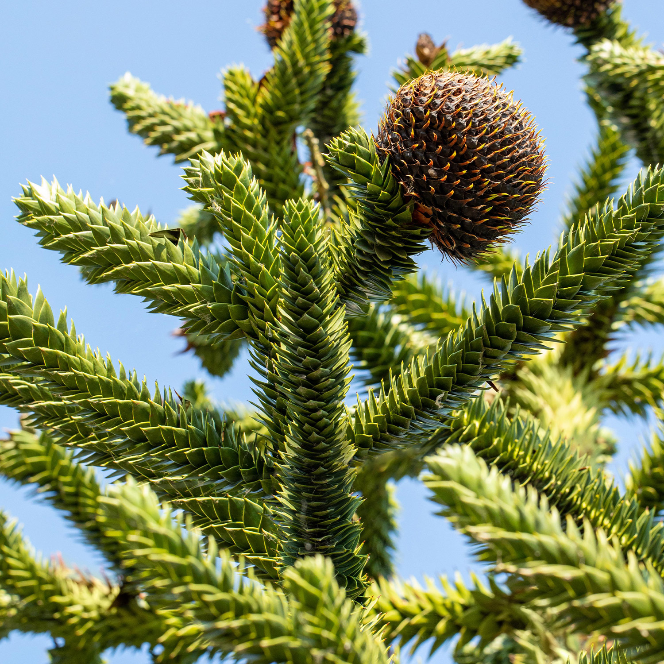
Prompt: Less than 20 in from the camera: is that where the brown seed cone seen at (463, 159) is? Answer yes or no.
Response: no

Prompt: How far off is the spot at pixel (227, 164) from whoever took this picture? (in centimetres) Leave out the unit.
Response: 74.0

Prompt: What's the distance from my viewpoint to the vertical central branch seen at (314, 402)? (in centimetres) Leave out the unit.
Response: 66.6

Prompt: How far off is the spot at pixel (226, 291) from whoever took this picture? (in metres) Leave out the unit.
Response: 0.749

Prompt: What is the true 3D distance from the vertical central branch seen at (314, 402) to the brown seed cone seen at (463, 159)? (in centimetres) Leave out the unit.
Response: 23.4

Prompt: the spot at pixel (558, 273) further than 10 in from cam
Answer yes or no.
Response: yes

